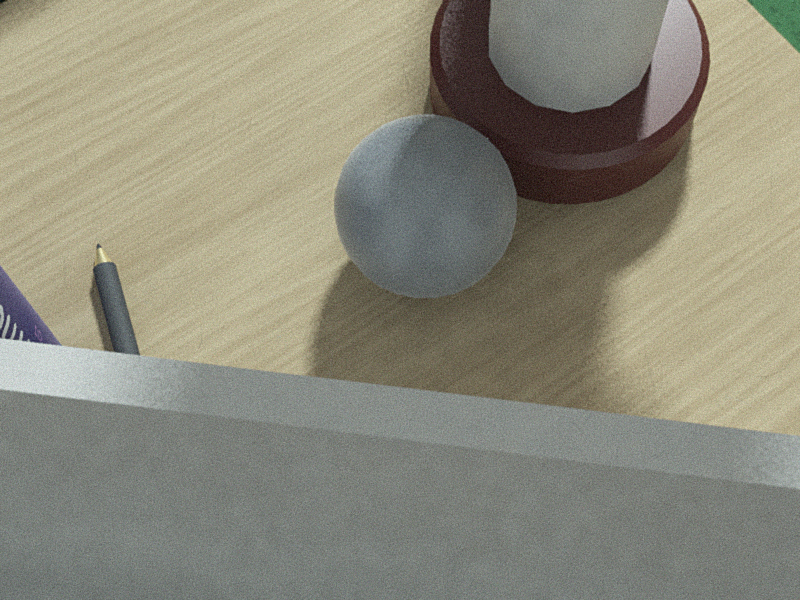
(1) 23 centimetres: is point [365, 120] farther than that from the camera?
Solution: yep
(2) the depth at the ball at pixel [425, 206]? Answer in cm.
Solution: ~40.2 centimetres
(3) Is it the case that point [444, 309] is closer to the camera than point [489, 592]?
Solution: nope
